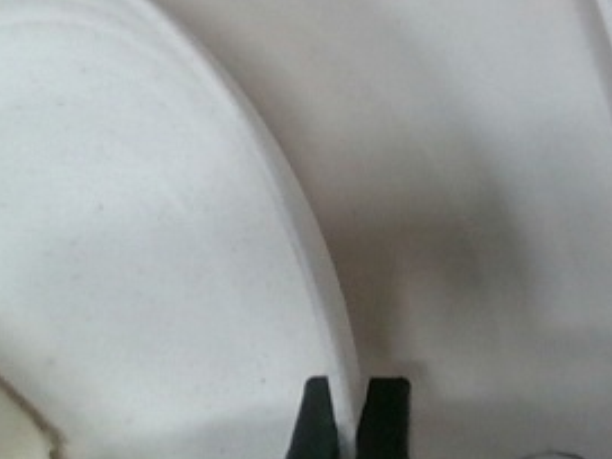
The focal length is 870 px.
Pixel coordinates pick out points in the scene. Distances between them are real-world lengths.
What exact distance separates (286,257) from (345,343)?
0.108ft

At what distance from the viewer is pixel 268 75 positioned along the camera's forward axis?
18.9 cm

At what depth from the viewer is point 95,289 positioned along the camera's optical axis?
0.713 feet

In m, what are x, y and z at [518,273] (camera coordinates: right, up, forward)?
(0.041, -0.008, 0.166)

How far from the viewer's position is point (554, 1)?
0.500 feet

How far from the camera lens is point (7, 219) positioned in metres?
0.228

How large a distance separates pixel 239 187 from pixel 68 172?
0.050 meters

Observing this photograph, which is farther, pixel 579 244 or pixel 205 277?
pixel 205 277

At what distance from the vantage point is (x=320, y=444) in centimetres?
14.2

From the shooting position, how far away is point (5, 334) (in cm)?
23.5

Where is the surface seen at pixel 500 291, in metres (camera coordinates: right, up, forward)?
(0.038, -0.012, 0.169)

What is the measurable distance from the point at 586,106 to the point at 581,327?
0.135 feet

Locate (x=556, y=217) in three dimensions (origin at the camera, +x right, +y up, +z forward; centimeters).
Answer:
(4.7, 0.2, 16.0)

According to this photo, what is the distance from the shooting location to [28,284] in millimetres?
228

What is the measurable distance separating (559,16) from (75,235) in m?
0.126

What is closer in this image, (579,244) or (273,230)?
(579,244)

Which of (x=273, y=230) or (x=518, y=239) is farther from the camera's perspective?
(x=273, y=230)

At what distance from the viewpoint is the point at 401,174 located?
0.579ft

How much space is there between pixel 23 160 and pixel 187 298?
0.056 meters

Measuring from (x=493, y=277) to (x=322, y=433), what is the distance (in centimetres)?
4.7

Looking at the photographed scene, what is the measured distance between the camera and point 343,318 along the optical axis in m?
0.160
